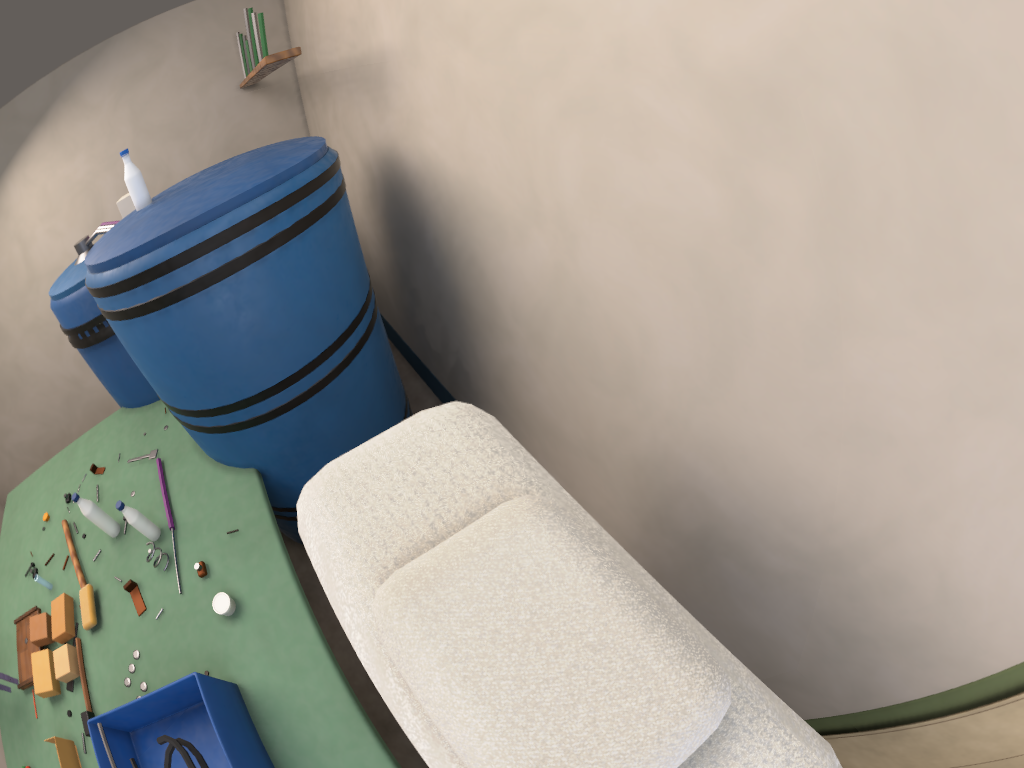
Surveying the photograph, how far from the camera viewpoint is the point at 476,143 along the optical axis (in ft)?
3.155

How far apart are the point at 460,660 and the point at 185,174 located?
10.331 ft

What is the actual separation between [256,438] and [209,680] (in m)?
0.793

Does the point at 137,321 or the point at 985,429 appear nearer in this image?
the point at 985,429

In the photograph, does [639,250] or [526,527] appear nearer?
[526,527]

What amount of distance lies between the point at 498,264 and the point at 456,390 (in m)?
1.054

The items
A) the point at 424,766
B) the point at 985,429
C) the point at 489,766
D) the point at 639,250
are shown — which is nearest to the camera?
the point at 489,766

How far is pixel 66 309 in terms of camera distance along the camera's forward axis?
1106 millimetres

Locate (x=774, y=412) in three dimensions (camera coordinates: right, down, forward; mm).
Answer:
(452, 49, 628)

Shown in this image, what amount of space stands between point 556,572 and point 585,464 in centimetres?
103.2

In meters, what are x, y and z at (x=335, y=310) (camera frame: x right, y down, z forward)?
(-0.558, -0.232, 1.240)

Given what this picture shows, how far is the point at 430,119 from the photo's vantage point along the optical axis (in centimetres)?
107.4

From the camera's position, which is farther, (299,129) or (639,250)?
(299,129)

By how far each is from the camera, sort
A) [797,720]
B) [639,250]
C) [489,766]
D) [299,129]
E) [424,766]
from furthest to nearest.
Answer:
1. [299,129]
2. [424,766]
3. [639,250]
4. [797,720]
5. [489,766]

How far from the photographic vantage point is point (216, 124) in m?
1.905

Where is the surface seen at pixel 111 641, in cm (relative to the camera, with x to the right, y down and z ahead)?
(-140.1, 90.1, 78.7)

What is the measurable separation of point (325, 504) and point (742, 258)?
26.52 inches

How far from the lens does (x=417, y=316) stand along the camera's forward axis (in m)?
2.100

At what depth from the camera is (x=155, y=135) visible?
1660 millimetres

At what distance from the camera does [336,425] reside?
141.2 centimetres

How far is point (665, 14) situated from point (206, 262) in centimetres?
108.7

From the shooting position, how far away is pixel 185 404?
1074 millimetres

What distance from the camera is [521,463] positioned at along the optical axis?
508 millimetres
